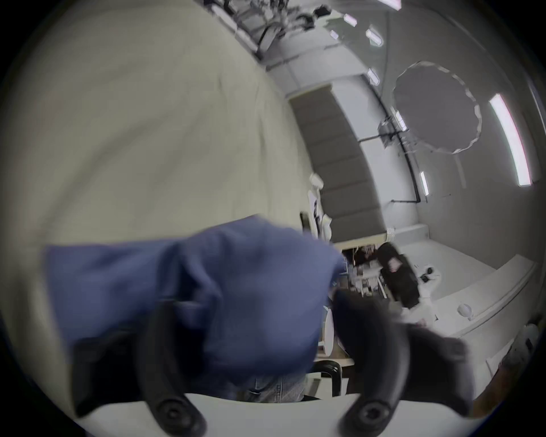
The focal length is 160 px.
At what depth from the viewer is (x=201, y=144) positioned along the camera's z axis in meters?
0.161

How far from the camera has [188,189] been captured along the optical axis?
137 mm

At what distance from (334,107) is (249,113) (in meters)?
0.901

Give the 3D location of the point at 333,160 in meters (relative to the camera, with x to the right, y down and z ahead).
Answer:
(0.363, -0.352, 0.888)

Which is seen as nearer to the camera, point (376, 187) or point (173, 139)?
point (173, 139)

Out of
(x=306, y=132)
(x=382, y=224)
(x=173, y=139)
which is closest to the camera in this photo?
(x=173, y=139)

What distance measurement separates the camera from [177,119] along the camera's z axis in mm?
133

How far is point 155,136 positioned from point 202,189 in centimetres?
7.2

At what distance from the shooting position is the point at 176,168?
0.416ft

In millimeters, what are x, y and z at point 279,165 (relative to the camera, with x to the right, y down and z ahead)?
(17, -132, 386)

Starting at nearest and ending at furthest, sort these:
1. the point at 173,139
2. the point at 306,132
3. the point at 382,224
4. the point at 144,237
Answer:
the point at 144,237, the point at 173,139, the point at 382,224, the point at 306,132

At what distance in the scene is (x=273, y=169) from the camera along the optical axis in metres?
0.338

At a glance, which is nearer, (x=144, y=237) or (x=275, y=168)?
(x=144, y=237)

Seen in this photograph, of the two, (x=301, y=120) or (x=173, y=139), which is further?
(x=301, y=120)

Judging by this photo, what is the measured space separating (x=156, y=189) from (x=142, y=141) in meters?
0.046

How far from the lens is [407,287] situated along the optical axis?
0.569ft

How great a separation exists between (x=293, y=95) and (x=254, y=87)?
866 millimetres

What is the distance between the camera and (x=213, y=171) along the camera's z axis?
0.173 metres

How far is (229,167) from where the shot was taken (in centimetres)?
20.2

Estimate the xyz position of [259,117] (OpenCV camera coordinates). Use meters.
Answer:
(-0.034, -0.249, 0.346)

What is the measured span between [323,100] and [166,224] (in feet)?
4.033

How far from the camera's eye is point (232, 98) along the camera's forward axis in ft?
0.805

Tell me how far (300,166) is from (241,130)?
388mm
